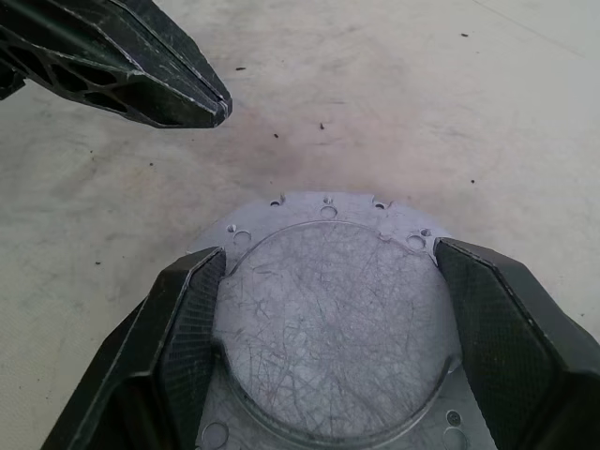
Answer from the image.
the lid at x=333, y=318 range from camera: 0.088 metres.
pixel x=114, y=336 distance from viewpoint: 0.065 metres.
pixel x=328, y=154 distance from viewpoint: 0.165 metres.
